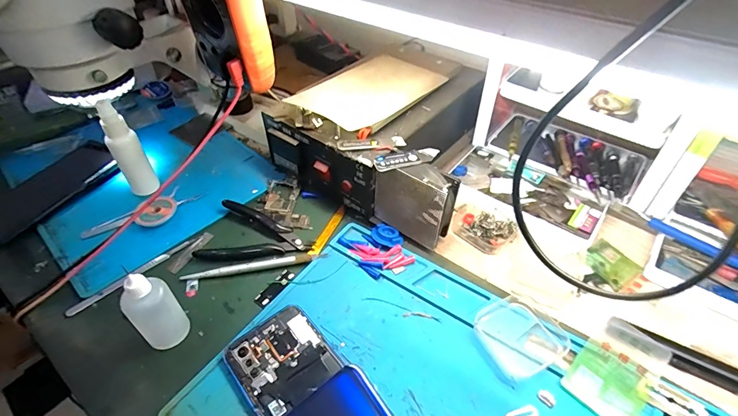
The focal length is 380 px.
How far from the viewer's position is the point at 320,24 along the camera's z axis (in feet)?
1.666

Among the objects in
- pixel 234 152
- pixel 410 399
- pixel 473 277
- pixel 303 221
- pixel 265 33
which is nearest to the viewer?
pixel 410 399

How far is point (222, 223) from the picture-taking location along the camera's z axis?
0.443 m

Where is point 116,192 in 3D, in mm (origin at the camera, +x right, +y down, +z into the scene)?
(-311, -19, 473)

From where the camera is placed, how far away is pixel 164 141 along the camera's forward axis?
57.3cm

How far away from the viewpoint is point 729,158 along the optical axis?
1.463ft

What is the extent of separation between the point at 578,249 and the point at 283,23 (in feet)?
2.105

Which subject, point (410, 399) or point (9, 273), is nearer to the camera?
point (410, 399)

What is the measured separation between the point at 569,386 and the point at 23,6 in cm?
54.7

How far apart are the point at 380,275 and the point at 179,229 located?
0.767 feet

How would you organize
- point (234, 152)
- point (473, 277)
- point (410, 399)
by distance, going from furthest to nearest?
point (234, 152) → point (473, 277) → point (410, 399)

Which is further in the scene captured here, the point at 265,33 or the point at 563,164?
the point at 563,164

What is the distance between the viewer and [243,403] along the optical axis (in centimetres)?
29.8

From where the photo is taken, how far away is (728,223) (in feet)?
1.330

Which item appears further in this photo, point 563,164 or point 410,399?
point 563,164

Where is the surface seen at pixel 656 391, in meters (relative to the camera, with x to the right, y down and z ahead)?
(0.223, 0.142, 0.298)

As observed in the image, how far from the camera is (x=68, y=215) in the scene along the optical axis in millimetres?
446

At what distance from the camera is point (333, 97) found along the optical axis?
1.565ft

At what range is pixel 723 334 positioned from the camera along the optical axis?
342 mm

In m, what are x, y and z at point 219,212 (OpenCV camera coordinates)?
(-0.175, 0.006, 0.450)

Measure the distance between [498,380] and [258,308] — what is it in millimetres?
221

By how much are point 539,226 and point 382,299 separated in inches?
7.65

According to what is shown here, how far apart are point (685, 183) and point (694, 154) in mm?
32
